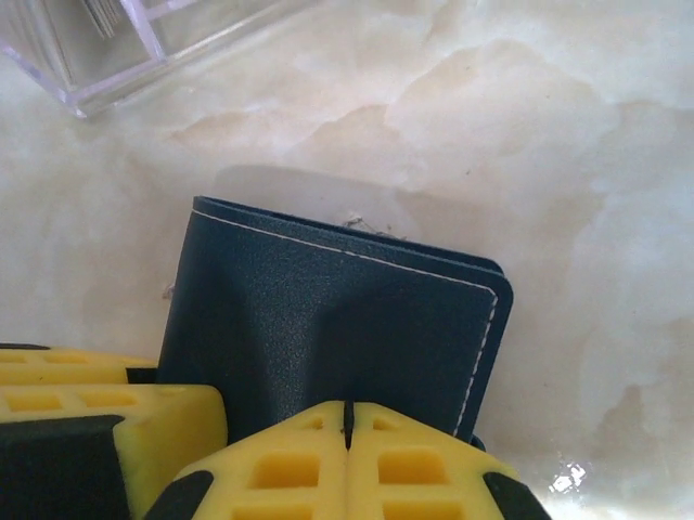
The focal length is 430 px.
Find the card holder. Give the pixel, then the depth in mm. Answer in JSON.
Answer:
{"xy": [325, 325], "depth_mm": 92}

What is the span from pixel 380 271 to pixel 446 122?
0.041m

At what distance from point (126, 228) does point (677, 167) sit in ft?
0.449

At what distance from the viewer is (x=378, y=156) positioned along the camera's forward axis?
104mm

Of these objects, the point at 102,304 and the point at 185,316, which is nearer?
the point at 185,316

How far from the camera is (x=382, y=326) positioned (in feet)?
0.293

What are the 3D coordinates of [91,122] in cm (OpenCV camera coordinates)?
(-7.2, -4.0, 11.8)

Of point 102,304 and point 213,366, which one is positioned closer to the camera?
point 213,366

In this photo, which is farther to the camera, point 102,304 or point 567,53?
point 102,304

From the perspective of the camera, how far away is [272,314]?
9.5 cm

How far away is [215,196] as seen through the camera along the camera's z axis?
11.3cm

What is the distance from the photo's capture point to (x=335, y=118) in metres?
0.106

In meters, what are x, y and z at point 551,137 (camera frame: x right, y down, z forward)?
(0.047, -0.029, 0.097)

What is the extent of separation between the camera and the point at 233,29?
0.109 meters

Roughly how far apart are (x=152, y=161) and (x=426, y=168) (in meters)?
0.074

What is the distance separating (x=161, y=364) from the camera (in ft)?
0.346

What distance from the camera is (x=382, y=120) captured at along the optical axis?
4.08 inches

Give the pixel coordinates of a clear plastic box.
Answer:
(130, 49)

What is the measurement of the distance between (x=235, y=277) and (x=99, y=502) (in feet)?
0.158
